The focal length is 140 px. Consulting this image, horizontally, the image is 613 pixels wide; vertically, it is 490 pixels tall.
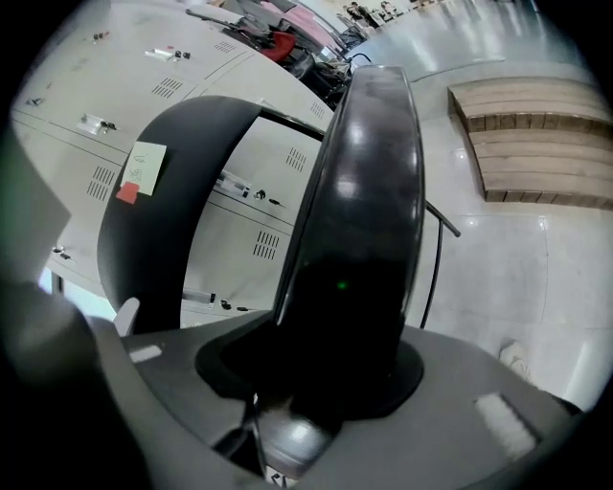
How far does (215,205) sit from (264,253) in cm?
17.2

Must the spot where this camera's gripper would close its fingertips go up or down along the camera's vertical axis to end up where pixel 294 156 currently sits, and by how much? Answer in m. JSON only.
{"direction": "up", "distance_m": 0.327}

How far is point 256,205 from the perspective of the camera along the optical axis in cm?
35.7

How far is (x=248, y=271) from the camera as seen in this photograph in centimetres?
35.4

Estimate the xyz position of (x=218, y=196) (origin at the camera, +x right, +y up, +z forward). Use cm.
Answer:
(-21.3, 10.6, 29.7)

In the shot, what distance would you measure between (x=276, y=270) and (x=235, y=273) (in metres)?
0.115

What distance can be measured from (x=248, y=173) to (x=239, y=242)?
179mm

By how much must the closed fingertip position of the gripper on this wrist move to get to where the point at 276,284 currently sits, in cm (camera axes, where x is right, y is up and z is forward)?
(-9.1, -7.1, 29.8)

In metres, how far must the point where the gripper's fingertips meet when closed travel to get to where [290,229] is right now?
0.339

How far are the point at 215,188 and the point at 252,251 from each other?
7.06 inches

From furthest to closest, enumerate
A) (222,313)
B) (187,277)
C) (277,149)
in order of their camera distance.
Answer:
(277,149) > (222,313) > (187,277)

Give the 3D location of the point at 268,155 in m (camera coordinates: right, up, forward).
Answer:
(-0.118, 0.246, 0.367)

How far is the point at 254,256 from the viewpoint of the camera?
1.188ft

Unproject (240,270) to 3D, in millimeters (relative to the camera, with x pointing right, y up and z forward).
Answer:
(-174, -71, 341)

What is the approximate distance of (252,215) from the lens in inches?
13.90

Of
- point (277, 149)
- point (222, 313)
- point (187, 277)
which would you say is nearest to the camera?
point (187, 277)

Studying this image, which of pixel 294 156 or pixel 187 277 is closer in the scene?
pixel 187 277

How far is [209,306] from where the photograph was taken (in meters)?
0.290

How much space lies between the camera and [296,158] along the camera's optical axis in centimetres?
42.5

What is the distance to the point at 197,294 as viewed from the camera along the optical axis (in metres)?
0.274

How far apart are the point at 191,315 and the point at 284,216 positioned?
1.166ft

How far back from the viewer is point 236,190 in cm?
32.1

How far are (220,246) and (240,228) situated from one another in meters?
0.065

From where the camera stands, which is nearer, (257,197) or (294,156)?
(257,197)

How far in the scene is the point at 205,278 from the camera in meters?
0.286

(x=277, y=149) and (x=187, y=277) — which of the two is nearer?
(x=187, y=277)
